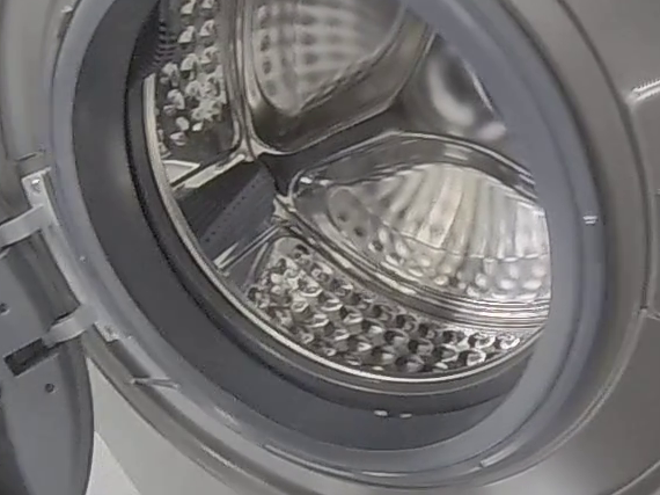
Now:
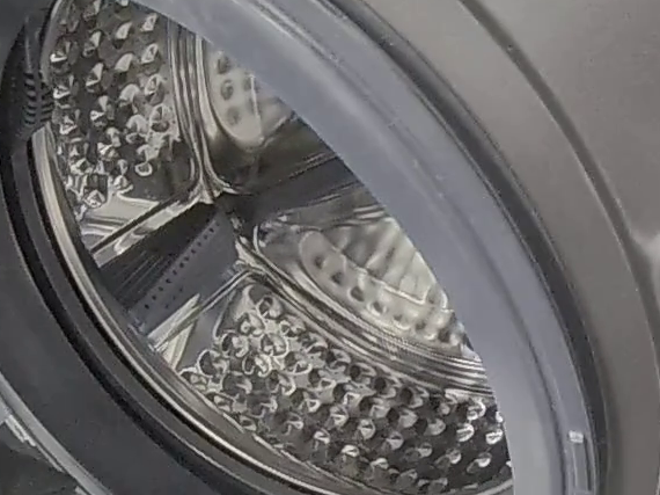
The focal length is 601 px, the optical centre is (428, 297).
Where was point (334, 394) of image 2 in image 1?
[360, 327]
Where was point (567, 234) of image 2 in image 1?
[582, 93]
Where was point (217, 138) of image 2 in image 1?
[259, 106]
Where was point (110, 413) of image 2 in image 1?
[192, 312]
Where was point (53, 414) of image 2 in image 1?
[149, 307]
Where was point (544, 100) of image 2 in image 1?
[570, 18]
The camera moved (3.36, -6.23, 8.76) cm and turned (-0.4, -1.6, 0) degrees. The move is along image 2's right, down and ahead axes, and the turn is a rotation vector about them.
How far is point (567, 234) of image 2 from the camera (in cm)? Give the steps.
In image 1: (582, 93)
Lens distortion: too large to triangulate
Estimated depth ≈ 11.6 cm
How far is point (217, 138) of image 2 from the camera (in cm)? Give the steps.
In image 1: (259, 106)
Lens distortion: too large to triangulate
Estimated depth ≈ 54.7 cm
